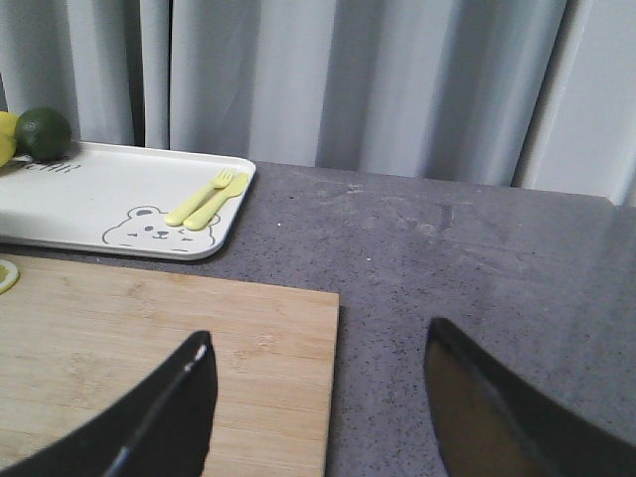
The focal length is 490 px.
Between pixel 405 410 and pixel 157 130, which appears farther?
pixel 157 130

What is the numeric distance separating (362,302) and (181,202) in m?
0.265

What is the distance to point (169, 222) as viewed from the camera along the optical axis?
0.537m

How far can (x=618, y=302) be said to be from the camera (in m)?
0.486

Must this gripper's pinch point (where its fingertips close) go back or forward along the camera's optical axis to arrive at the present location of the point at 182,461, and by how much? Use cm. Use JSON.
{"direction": "back", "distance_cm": 3.0}

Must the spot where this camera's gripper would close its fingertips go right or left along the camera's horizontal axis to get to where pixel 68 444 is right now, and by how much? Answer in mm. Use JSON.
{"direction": "left", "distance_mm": 38}

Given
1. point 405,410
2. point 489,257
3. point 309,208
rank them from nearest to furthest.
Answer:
point 405,410, point 489,257, point 309,208

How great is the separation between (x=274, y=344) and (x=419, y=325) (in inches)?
5.36

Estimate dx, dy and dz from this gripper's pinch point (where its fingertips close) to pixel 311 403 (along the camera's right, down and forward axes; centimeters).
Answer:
(-0.5, 8.5, 20.8)

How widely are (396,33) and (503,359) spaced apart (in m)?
0.462

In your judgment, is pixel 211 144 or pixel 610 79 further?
pixel 211 144

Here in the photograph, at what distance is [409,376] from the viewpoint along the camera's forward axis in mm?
376

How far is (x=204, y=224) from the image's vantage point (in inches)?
21.26

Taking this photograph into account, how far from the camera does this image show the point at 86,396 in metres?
0.317

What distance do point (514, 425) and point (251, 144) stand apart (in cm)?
73.8

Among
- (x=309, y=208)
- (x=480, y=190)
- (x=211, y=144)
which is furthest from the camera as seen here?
(x=211, y=144)

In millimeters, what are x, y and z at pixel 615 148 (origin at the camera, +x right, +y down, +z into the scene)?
(415, -108, 682)

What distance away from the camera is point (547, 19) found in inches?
25.35

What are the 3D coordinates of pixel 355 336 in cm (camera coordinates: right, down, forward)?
(3.4, 9.1, 40.9)

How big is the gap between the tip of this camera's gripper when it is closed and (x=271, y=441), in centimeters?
20.8

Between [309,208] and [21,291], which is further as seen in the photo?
[309,208]

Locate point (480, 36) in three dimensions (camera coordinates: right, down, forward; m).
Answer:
(0.225, -0.260, 0.671)

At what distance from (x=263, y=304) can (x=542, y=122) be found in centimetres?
51.1

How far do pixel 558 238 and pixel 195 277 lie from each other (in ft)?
1.416

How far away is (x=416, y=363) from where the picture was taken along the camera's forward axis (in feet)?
1.274

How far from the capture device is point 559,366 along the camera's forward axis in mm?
399

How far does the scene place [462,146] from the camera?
2.453 ft
